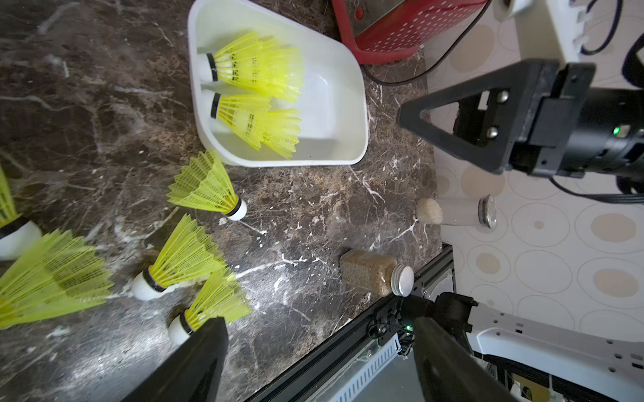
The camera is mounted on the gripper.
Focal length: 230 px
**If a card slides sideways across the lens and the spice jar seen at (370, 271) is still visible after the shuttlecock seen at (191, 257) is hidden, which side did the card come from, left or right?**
left

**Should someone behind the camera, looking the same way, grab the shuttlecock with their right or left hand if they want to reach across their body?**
right

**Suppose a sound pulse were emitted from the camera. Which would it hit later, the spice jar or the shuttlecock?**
the spice jar

